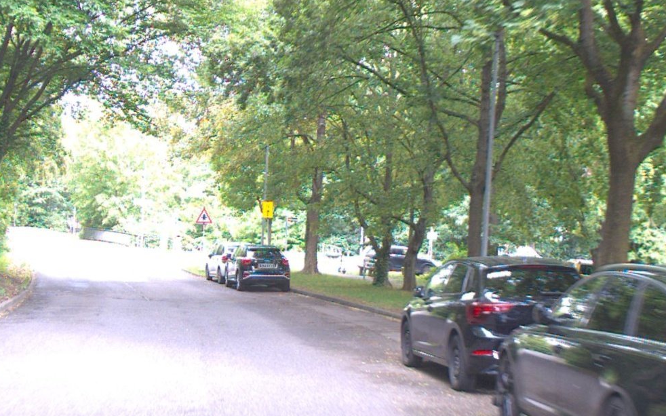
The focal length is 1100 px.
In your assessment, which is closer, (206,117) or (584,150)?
(584,150)

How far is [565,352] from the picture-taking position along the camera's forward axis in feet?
26.2

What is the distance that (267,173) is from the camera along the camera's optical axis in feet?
164

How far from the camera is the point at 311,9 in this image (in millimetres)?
23222

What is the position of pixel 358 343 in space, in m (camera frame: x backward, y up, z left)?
(-17.94, -2.11, -0.42)

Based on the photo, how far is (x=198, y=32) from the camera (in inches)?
1227

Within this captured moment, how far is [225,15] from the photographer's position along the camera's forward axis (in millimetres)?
33533

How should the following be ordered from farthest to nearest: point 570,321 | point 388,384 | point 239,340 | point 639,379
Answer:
point 239,340 > point 388,384 > point 570,321 > point 639,379

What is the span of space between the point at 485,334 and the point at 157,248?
212ft

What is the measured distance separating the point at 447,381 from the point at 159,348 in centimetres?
545

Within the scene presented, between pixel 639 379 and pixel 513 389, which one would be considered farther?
pixel 513 389

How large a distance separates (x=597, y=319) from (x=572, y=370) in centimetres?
39

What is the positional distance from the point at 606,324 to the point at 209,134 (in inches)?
1513

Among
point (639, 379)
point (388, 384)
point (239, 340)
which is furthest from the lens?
point (239, 340)

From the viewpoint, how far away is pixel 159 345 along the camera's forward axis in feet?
56.6

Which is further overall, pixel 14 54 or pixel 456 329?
pixel 14 54

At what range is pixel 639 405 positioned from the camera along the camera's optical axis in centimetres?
653

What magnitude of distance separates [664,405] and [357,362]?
30.0 ft

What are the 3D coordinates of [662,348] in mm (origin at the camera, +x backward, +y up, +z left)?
(-6162, -750, -1841)

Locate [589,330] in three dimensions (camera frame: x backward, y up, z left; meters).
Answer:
(-7.73, -0.82, -1.79)

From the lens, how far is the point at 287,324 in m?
21.9

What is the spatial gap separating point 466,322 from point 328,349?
5.01 metres

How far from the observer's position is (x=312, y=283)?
132ft
